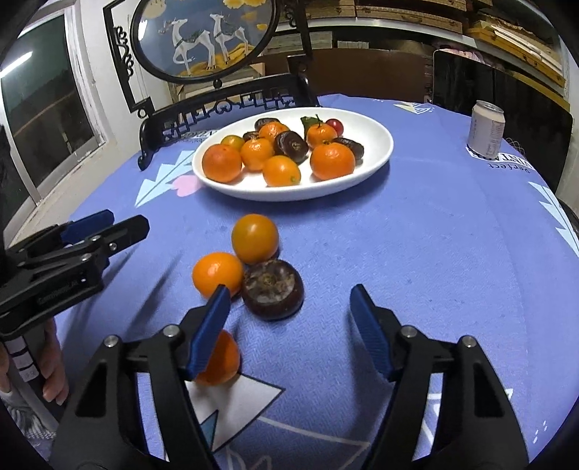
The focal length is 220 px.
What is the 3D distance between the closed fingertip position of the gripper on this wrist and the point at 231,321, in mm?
52

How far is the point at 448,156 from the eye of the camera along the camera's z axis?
25.7 cm

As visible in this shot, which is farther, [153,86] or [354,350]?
[153,86]

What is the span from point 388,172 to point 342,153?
78 mm

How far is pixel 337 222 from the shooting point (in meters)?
0.19

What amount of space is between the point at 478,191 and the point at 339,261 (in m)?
0.21

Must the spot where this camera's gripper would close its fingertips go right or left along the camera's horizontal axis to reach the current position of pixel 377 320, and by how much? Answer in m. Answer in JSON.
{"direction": "right", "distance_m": 0.035}

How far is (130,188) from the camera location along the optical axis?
1.048ft

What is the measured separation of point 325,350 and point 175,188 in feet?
0.91

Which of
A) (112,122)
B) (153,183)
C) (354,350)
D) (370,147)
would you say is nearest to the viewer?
(354,350)

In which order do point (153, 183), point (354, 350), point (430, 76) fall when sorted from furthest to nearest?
1. point (430, 76)
2. point (153, 183)
3. point (354, 350)

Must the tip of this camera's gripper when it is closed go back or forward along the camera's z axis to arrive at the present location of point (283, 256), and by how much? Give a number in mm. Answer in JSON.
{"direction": "forward", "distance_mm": 47}

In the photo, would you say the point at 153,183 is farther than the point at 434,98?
No

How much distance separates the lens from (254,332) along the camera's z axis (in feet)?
0.44

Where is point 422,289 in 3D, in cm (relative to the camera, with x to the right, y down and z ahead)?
(9.6, 4.4, 13.5)

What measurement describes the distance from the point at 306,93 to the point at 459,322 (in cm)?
44.5

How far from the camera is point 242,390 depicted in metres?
0.11

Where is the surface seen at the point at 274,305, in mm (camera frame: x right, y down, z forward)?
(-9, 45, 127)

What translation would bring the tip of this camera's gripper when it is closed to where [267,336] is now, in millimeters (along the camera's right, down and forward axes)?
(-16, 33, 2)

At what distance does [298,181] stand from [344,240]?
69 mm

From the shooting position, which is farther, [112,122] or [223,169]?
[112,122]

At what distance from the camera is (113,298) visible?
0.16 meters

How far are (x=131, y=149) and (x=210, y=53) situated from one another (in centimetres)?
110.6

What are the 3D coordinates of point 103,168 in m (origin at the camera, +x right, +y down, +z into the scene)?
(-1.074, -0.352, 0.910)

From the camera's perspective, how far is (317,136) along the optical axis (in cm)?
25.8

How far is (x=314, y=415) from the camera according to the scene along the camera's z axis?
92mm

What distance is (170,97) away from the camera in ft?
3.90
